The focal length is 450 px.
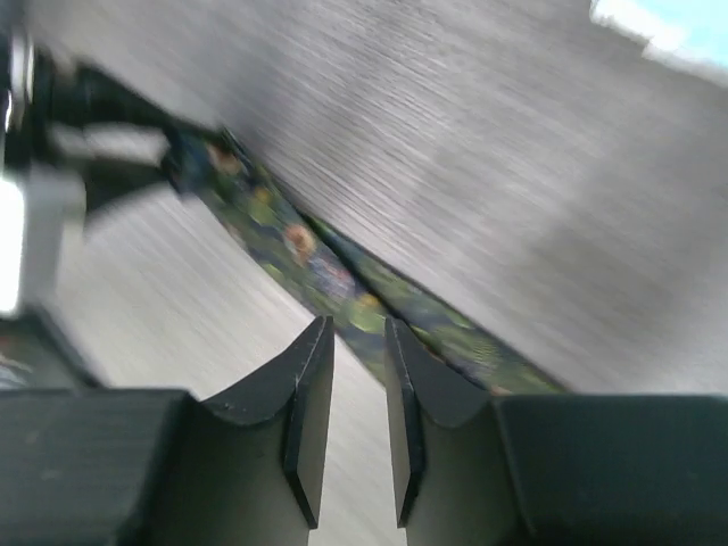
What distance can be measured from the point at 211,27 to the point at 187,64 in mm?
30

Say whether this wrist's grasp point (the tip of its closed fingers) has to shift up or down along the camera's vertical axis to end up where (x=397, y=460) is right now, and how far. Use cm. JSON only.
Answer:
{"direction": "down", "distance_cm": 2.3}

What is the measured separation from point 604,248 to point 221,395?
17.2 centimetres

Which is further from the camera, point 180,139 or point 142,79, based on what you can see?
point 142,79

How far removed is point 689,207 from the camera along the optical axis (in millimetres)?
174

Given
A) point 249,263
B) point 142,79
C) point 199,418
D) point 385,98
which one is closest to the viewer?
point 199,418

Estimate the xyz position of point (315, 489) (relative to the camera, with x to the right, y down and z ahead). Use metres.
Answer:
(-0.012, 0.051, 0.104)

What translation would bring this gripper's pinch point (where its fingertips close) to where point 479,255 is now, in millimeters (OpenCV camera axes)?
(58, -26, 68)

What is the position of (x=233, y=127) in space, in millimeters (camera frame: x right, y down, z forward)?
(-85, -93, 285)

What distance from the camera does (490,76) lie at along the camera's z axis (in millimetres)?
206

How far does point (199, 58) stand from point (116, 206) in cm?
12.1

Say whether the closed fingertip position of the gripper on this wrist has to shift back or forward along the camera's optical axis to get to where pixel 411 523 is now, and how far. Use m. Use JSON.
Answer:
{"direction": "back", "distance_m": 0.069}

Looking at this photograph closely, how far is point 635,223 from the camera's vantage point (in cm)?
18.4

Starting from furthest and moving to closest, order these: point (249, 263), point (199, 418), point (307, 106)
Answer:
point (249, 263), point (307, 106), point (199, 418)

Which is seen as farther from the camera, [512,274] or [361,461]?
[361,461]

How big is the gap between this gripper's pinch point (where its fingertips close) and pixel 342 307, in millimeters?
110

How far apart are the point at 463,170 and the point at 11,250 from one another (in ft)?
0.591

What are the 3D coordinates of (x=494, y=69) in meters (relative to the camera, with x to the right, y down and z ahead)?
(0.059, -0.094, 0.205)

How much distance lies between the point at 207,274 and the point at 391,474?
18.0cm

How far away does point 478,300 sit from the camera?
0.219 meters

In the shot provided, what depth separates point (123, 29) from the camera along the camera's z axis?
1.073 feet

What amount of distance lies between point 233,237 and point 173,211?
6.2cm

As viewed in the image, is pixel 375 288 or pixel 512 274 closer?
pixel 512 274

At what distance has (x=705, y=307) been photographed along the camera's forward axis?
17.5 cm

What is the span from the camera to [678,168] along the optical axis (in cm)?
17.5

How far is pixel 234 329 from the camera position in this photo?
0.304m

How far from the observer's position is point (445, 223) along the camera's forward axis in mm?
224
